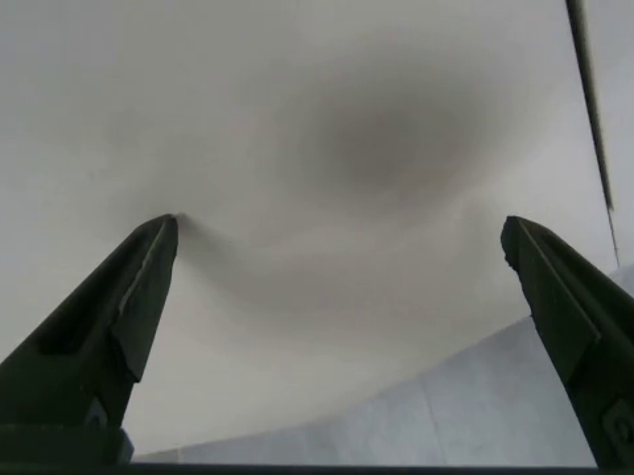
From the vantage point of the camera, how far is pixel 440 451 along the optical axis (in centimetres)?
59.1

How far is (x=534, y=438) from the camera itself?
0.53 m

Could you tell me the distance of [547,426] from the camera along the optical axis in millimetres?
523

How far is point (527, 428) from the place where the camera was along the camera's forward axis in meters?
0.54
